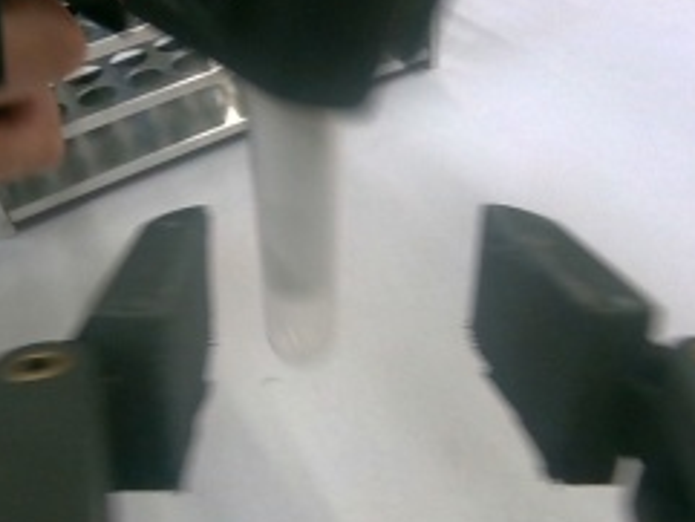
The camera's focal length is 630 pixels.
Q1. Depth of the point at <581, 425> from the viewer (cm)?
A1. Close to 8.4 centimetres.

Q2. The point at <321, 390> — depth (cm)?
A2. It's about 20.9 centimetres away.

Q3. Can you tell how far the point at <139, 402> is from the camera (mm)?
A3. 77 millimetres from the camera.

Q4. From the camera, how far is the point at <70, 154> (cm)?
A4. Close to 29.1 centimetres.

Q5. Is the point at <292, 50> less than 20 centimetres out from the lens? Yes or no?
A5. Yes

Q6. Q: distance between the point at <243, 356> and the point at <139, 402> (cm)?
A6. About 14.5 centimetres, straight-line.

